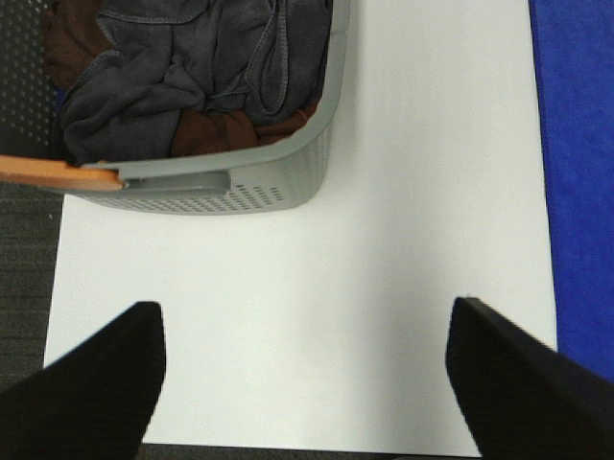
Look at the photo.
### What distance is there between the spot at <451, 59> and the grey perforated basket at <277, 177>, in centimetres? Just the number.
25

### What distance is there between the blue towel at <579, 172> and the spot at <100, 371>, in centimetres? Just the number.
44

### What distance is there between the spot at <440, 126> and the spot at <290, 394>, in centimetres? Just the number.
27

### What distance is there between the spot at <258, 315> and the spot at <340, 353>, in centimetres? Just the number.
8

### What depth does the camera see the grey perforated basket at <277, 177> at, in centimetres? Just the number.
29

